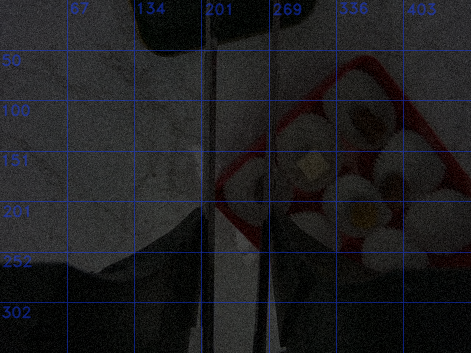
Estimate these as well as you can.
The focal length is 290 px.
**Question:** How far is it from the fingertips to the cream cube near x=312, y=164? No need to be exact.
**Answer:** about 19 cm

